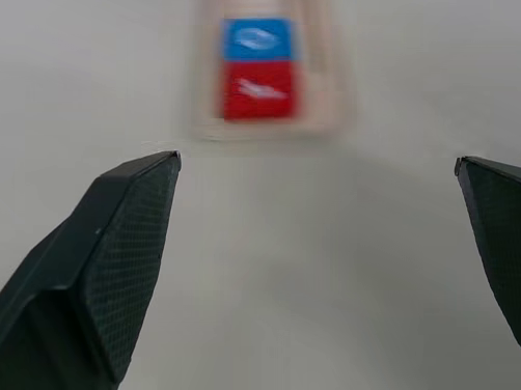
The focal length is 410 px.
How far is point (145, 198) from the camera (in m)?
0.08
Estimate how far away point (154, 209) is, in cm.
8.2
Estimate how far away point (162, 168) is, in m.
0.09
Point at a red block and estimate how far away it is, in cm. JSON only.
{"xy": [259, 91], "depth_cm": 19.4}
